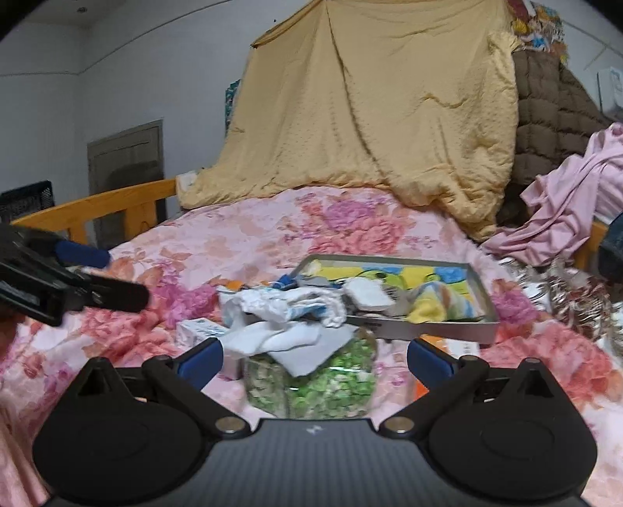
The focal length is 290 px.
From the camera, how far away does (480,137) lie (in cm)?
71.4

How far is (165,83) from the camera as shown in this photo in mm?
1338

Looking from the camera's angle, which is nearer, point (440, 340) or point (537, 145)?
point (440, 340)

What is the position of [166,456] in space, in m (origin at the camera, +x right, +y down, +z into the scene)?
(-0.028, 0.035, 0.041)

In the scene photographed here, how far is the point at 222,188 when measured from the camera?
91.9 centimetres

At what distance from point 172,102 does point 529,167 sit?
5.927 feet

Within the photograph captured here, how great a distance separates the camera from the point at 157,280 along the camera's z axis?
0.443 meters

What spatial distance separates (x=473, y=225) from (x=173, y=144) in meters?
1.628

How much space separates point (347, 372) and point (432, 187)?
2.024 ft

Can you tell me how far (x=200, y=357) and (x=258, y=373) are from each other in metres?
0.199

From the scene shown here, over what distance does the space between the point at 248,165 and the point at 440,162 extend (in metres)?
0.720

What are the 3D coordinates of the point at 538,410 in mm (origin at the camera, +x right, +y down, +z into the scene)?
(55, 34, 49)

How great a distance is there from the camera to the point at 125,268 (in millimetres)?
428

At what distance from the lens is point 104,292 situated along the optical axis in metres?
0.124

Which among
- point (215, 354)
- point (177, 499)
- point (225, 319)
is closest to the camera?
point (177, 499)

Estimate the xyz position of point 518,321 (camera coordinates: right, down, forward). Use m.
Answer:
(0.299, 0.074, 0.347)

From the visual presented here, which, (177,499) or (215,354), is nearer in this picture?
(177,499)

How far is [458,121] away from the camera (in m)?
0.853

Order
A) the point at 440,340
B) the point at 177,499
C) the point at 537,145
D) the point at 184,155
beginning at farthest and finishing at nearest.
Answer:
the point at 184,155 > the point at 537,145 > the point at 440,340 > the point at 177,499

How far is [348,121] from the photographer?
978 millimetres

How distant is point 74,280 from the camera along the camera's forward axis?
0.110 metres

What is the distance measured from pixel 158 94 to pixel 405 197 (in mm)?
1656

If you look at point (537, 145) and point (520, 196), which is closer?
point (537, 145)
